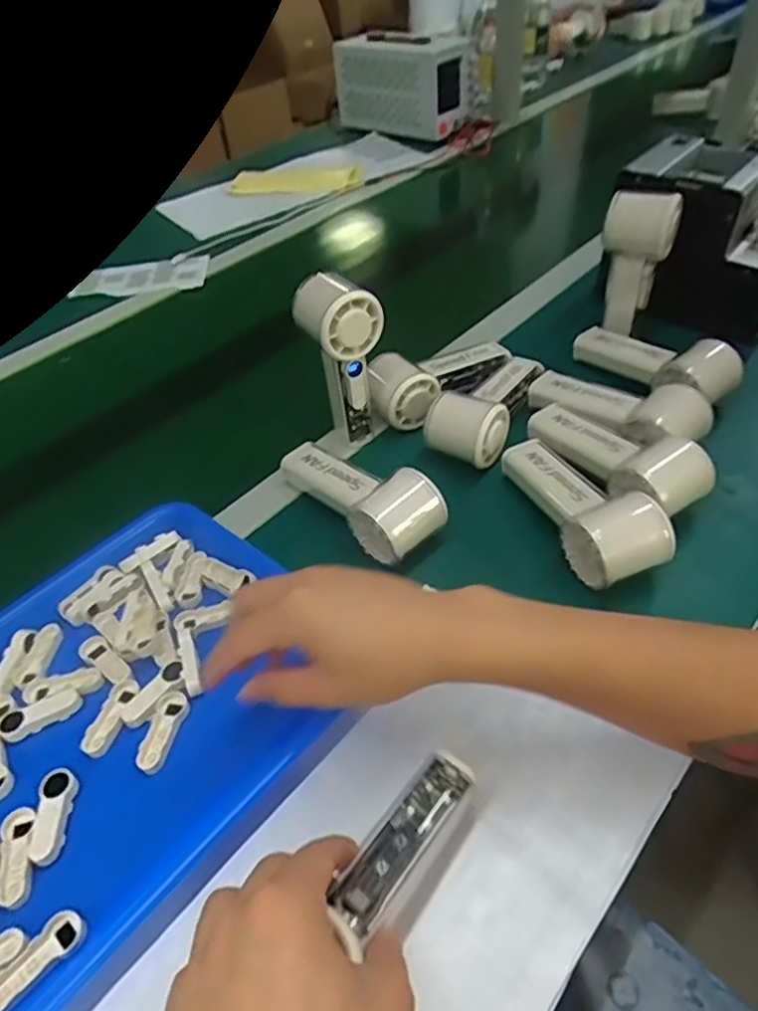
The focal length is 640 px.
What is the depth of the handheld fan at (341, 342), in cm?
55.7
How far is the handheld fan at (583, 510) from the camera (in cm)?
48.9
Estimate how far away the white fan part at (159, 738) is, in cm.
40.1
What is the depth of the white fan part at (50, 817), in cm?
36.8
